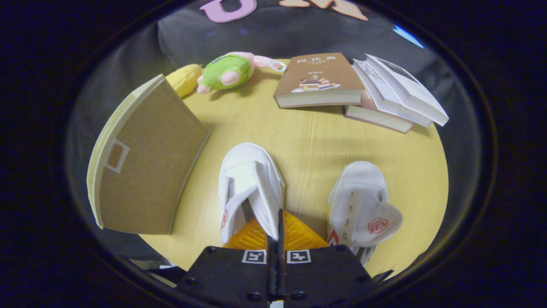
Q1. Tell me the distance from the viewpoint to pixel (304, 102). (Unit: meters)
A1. Roughly 0.249 m

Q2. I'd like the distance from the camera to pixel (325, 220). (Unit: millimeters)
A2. Roughly 185 mm

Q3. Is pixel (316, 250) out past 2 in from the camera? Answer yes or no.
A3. Yes

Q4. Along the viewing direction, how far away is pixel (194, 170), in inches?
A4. Roughly 9.7 in

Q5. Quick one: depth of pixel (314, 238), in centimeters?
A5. Roughly 8.9 cm

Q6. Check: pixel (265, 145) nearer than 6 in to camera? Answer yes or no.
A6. No

